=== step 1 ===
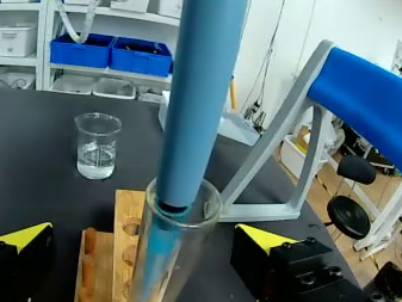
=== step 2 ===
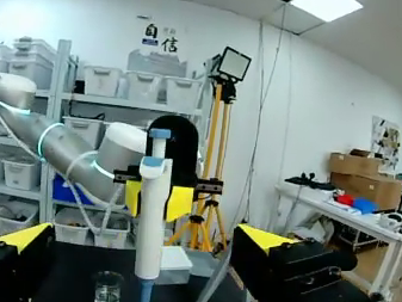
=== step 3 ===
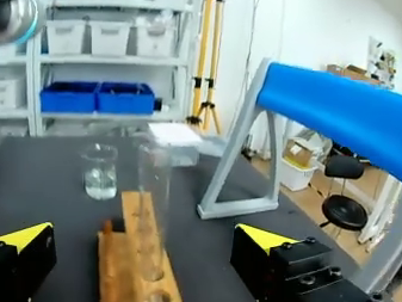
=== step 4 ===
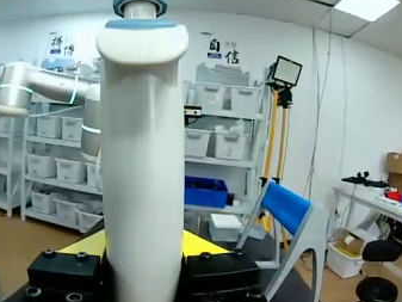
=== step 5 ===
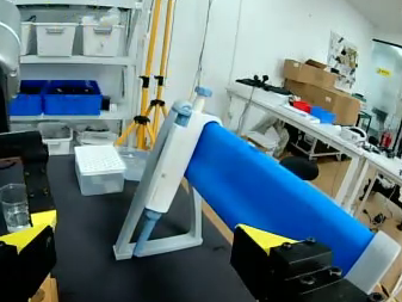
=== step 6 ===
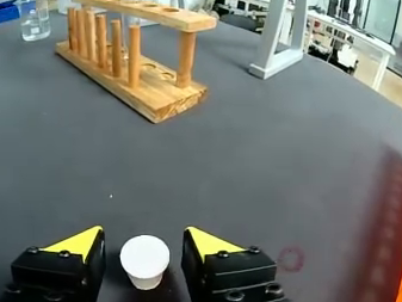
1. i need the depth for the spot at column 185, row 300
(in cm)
10.9 centimetres or so.
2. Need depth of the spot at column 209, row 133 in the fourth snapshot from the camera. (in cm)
It's about 210.7 centimetres away.
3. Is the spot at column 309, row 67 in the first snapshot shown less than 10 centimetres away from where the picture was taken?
No
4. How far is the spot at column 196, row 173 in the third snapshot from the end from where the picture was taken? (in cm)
Roughly 273.7 centimetres.
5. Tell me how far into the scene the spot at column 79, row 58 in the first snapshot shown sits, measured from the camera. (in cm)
About 146.0 centimetres.
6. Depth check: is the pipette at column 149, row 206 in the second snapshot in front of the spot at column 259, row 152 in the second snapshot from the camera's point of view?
Yes
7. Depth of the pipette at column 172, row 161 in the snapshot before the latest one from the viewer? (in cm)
I'd say 26.1 centimetres.
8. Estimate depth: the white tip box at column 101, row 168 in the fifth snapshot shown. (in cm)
Close to 52.1 centimetres.
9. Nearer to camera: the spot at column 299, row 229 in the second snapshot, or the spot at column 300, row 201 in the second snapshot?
The closer one is the spot at column 300, row 201 in the second snapshot.
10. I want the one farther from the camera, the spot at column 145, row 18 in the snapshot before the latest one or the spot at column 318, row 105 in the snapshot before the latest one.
The spot at column 318, row 105 in the snapshot before the latest one, I'd say.
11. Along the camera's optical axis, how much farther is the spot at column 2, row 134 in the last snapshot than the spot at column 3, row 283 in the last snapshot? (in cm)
I'd say 8.1 centimetres.
